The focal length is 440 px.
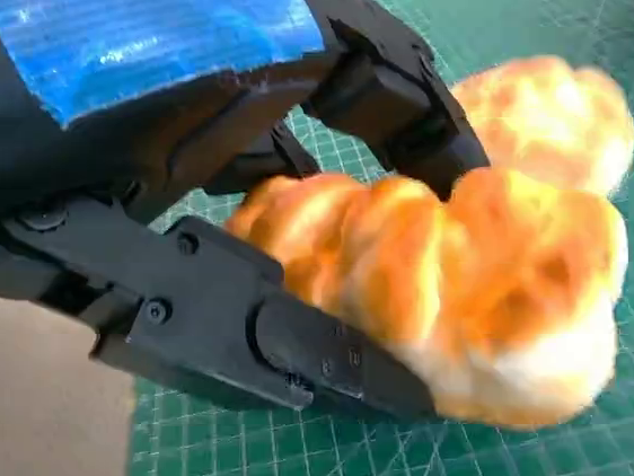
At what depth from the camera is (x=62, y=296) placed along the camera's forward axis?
6.8cm

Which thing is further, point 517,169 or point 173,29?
point 517,169

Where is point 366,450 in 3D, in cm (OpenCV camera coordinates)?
(1.5, 6.4, 13.5)

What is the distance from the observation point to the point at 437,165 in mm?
114

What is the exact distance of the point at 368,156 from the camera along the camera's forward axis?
0.716ft

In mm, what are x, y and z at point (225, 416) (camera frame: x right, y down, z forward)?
(-31, 60, 147)

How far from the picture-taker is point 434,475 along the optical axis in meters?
0.13

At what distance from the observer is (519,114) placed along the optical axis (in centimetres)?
15.8

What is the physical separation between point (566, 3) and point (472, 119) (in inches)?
7.71

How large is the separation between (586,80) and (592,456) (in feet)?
0.42

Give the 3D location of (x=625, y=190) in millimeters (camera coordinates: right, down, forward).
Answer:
(126, -20, 183)

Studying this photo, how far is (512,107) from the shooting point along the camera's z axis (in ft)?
0.53

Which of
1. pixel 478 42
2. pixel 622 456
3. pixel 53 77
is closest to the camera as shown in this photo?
pixel 53 77

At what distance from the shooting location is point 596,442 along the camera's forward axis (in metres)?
0.13

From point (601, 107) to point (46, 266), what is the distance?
0.587 feet

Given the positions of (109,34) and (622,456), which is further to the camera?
(622,456)

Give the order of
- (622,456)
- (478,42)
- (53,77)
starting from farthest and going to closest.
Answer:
(478,42), (622,456), (53,77)

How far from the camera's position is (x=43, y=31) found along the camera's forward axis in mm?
50

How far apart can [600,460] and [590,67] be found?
0.20 meters

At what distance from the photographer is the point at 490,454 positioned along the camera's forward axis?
12.9 cm

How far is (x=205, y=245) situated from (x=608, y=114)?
6.13 inches
